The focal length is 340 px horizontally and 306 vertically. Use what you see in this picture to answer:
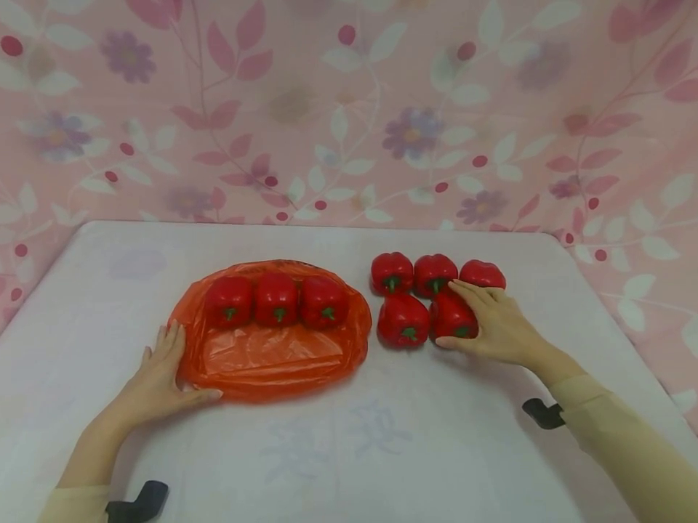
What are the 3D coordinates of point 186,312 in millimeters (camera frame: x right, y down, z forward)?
(-248, 87, 498)

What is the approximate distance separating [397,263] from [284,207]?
26.5 centimetres

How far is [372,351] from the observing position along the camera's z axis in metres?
0.529

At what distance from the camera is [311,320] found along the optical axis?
0.520 m

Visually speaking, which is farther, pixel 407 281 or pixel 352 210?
pixel 352 210

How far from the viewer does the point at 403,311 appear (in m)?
0.509

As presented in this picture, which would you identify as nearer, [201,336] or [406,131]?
[201,336]

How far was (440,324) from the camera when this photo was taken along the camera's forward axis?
530 mm

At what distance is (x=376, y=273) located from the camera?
1.888 feet

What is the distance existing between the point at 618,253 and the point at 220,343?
26.69 inches

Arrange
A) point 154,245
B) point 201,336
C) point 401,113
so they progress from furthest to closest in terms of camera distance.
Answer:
point 154,245, point 401,113, point 201,336

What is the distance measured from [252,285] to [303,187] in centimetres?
24.0

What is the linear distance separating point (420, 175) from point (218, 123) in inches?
14.22

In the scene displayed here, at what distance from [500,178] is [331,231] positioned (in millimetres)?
337

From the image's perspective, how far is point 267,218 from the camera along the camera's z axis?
69.6cm

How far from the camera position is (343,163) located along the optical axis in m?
0.613

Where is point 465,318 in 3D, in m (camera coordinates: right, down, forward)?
(0.167, 0.092, 0.508)

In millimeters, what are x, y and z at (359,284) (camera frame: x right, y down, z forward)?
(18, 46, 612)

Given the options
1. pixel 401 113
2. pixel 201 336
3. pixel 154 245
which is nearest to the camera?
pixel 201 336

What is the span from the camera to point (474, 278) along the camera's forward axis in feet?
1.879

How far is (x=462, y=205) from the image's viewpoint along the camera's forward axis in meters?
0.696

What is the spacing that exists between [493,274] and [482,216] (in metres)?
0.190

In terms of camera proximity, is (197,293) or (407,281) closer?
(197,293)
